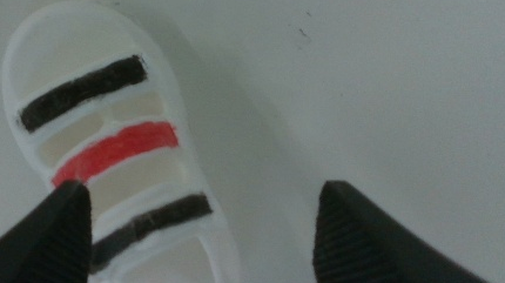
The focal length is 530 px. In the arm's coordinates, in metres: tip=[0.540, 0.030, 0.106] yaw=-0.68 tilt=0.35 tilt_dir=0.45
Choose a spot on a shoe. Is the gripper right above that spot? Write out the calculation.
Shoe: at (110, 147)
Going straight down, the gripper lands at: (167, 158)
Error right in the picture ≈ -0.020 m
Error up in the picture ≈ 0.006 m
Picture right, in the arm's axes = (cos(yaw), sin(yaw)) = (cos(-0.68), sin(-0.68)) = (0.778, -0.629)
Picture up, in the arm's axes = (-sin(yaw), cos(yaw)) = (0.629, 0.778)
Move = error right × picture right + error up × picture up = -0.020 × (0.778, -0.629) + 0.006 × (0.629, 0.778) = (-0.012, 0.017) m
Goal = tip + move = (0.540, 0.030) + (-0.012, 0.017) = (0.528, 0.047) m
Distance to move = √((-0.012)² + 0.017²) = 0.021 m
Lined up (within 0.02 m)? 0.021 ≥ 0.02, so no
